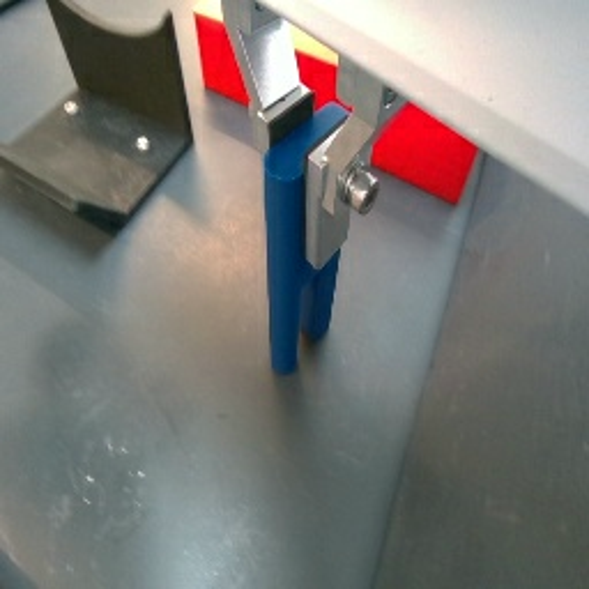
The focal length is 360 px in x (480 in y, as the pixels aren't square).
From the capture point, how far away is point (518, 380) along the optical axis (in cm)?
14.9

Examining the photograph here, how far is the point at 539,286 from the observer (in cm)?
16.9

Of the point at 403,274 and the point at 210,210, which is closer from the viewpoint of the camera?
the point at 403,274

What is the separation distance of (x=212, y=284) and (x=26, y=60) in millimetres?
286

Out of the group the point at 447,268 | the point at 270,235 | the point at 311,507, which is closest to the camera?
the point at 270,235

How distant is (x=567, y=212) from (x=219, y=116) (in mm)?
248

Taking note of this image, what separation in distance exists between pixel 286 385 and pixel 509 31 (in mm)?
156

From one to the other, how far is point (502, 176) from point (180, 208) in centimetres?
22.1

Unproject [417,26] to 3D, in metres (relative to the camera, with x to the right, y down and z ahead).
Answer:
(0.025, -0.038, 0.068)

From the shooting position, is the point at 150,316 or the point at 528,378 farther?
the point at 150,316

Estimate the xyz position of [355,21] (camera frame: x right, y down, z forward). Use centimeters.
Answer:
(1.4, -4.3, 7.4)

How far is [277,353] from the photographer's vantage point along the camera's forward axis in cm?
18.9

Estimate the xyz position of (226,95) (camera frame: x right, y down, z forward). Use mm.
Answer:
(-54, -131, 314)

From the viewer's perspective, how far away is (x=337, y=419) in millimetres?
186

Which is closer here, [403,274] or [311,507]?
[311,507]

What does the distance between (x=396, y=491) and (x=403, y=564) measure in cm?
3.1

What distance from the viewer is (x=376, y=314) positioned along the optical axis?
21.5 cm

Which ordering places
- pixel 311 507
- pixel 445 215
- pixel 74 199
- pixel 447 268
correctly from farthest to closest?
pixel 445 215, pixel 447 268, pixel 74 199, pixel 311 507

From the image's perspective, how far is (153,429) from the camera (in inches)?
7.20

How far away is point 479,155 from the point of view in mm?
281

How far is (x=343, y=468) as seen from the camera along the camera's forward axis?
17.5cm

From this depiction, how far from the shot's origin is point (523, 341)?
0.519ft

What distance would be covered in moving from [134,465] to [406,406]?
0.140 m
